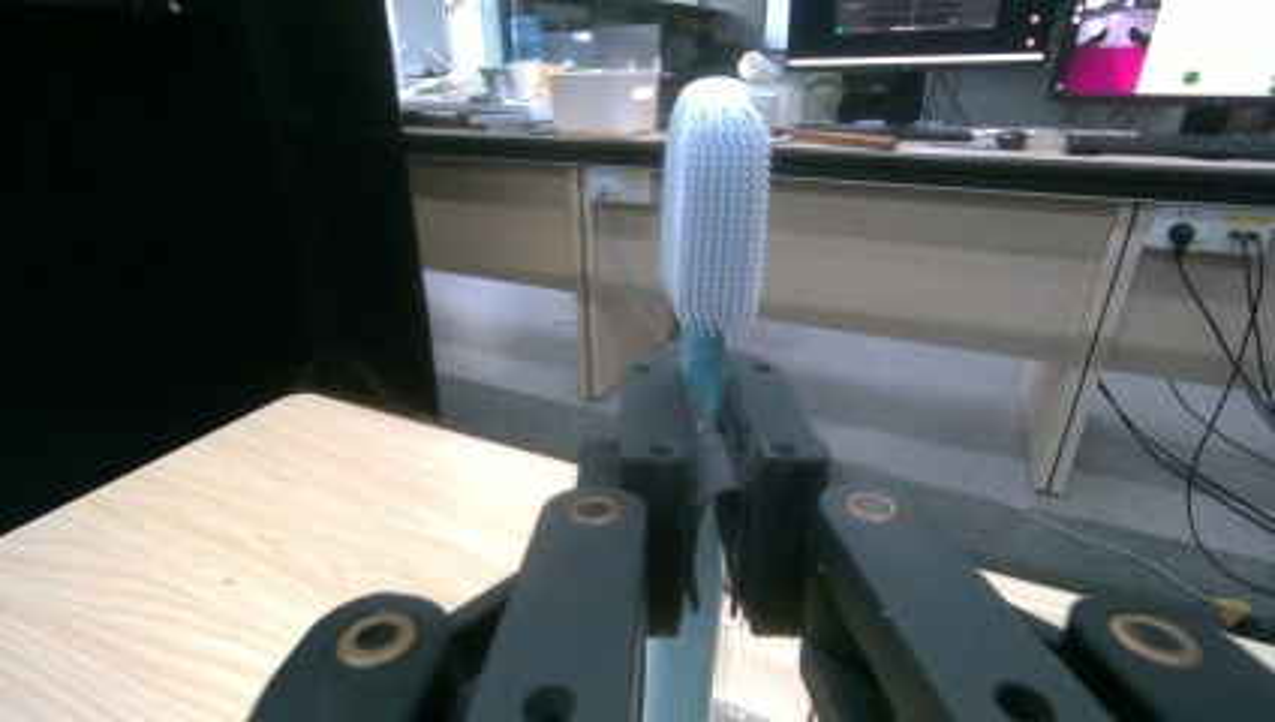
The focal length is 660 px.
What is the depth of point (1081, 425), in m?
1.36
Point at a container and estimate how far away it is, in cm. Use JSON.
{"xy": [602, 100], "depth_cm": 148.7}
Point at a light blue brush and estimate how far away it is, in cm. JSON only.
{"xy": [720, 133], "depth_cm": 8.3}
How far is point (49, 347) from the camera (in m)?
1.06
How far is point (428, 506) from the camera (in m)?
0.47
